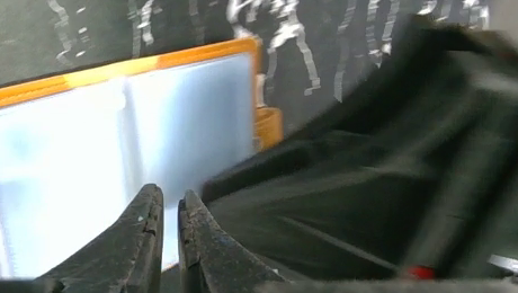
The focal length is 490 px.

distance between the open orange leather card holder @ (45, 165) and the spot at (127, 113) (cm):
4.0
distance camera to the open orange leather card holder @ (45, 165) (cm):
16.8
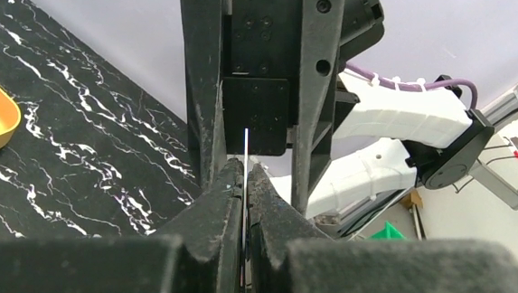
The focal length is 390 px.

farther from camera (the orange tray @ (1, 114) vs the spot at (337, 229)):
spot at (337, 229)
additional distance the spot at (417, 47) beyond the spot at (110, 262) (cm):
64.2
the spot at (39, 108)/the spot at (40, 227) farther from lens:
spot at (39, 108)
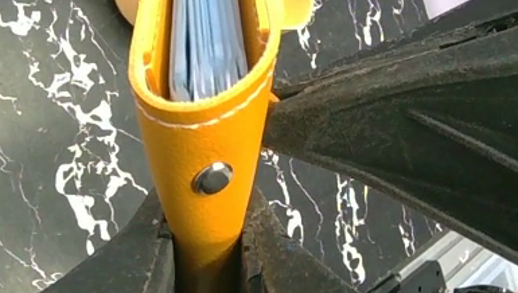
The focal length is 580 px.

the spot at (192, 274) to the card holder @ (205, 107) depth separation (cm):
3.0
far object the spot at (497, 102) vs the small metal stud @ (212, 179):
spot at (497, 102)
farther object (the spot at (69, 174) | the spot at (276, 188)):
spot at (276, 188)
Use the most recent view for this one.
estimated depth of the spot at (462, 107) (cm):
13.7
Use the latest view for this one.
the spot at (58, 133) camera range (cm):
39.1
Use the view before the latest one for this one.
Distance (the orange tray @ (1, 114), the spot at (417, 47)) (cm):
64.8
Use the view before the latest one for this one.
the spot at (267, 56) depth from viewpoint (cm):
21.9
